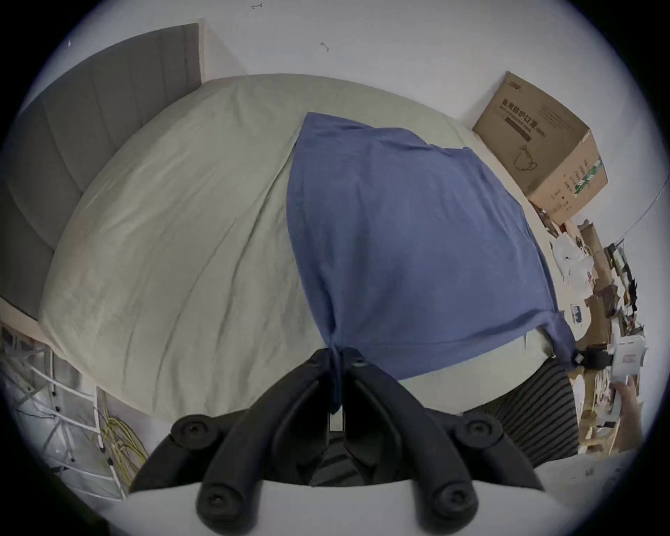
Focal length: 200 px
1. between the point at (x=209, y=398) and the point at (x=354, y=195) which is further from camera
The point at (x=354, y=195).
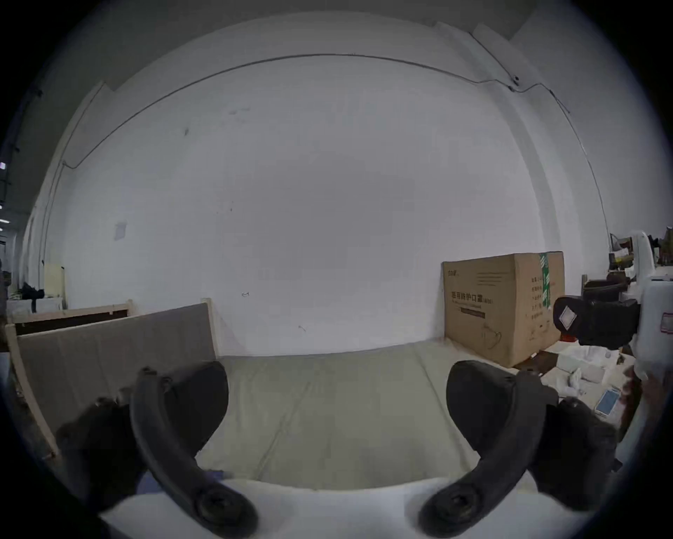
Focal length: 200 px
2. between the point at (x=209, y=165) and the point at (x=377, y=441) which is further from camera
The point at (x=209, y=165).
